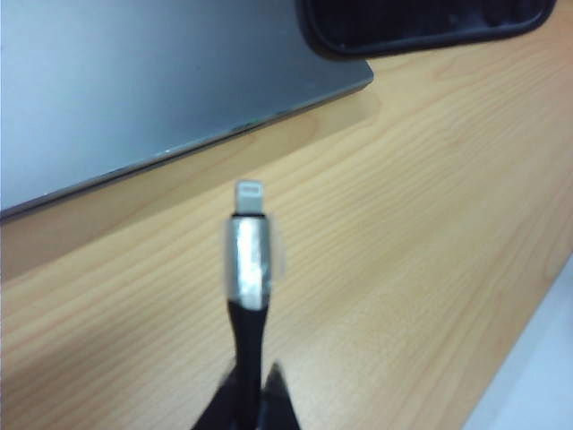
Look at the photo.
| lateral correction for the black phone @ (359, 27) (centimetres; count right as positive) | +2.6 |
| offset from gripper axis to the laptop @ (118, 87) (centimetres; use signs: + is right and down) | -6.6, -4.3 |
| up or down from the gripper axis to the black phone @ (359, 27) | up |
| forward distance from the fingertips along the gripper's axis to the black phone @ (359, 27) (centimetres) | 5.5 |
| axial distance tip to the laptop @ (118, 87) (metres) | 0.111 |
